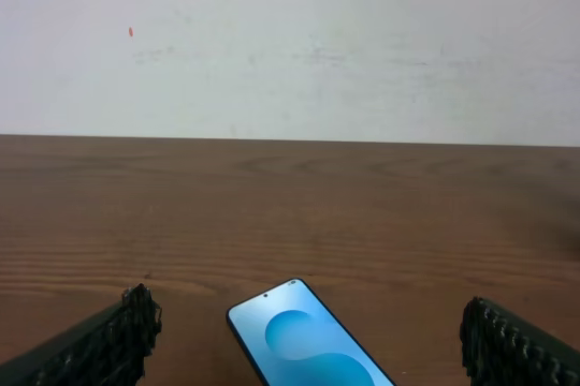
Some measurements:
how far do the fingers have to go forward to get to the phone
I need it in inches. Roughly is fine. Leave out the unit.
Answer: 4
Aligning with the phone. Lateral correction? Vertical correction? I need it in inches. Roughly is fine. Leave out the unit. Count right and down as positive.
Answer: (0, 6)
